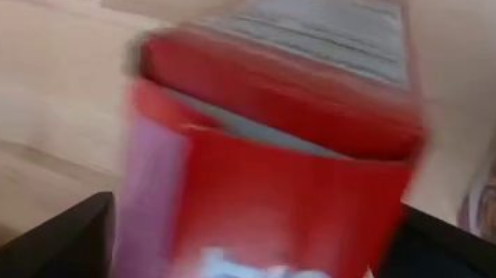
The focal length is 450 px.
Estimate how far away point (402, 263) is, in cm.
8.9
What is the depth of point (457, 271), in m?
0.07
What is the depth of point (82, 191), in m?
0.25
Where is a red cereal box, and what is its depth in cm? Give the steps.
Pixel: (279, 133)
Edge pixels: (128, 171), (399, 202)
Size in pixels = sqrt((399 - 128)^2 + (202 - 171)^2) = 273 px
Actual size: about 4.2 cm
Distance = focal length * actual size / size in pixels = 450 * 4.2 / 273 = 6.9 cm
